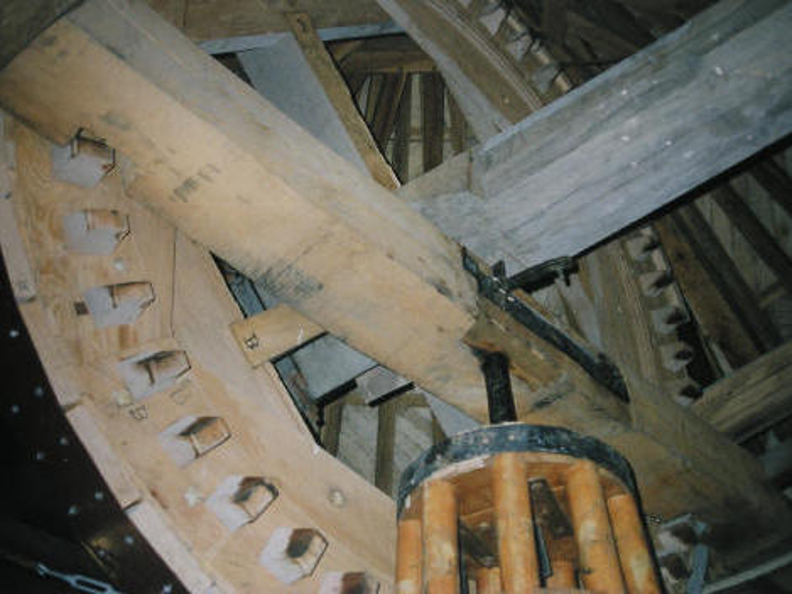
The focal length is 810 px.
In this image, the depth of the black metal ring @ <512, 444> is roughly 1.8 meters.
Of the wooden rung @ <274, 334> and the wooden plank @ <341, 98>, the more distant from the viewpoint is the wooden plank.
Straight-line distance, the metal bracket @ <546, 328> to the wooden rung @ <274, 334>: 0.7 meters.
